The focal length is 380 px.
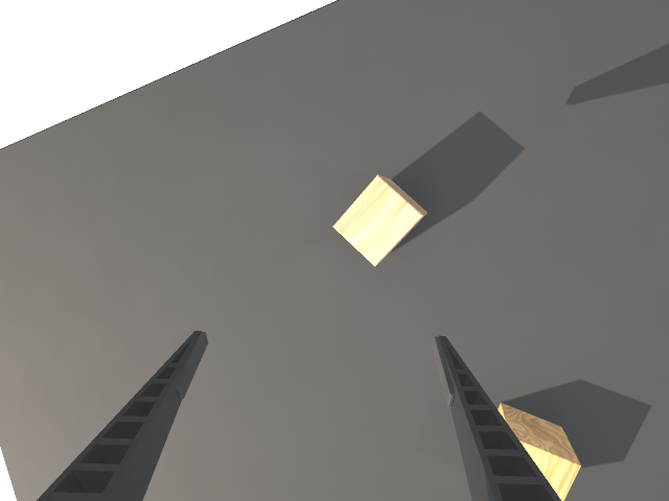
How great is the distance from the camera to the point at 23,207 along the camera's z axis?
37.2cm

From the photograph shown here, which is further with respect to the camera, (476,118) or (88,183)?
(88,183)

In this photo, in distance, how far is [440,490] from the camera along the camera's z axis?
0.941ft

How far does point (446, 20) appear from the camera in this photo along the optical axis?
0.806 feet

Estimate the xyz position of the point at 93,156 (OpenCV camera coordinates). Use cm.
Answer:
(-21.6, -8.5, 34.0)

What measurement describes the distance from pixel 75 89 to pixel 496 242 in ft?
5.302

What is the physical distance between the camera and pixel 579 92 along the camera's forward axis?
0.755ft

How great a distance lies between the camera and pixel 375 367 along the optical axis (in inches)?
11.39

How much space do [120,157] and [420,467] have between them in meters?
0.356

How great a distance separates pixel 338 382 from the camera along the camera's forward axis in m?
0.300

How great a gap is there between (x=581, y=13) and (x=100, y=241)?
0.405 meters

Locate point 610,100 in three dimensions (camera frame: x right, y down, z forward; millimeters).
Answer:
(165, -89, 226)

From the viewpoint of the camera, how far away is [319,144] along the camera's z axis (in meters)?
0.280

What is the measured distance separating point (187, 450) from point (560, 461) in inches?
12.00

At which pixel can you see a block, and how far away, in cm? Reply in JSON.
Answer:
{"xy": [379, 219], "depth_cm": 22.1}

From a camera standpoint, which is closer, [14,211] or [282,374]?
[282,374]

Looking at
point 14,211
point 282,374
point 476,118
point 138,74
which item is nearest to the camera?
point 476,118

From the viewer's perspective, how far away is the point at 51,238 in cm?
36.6
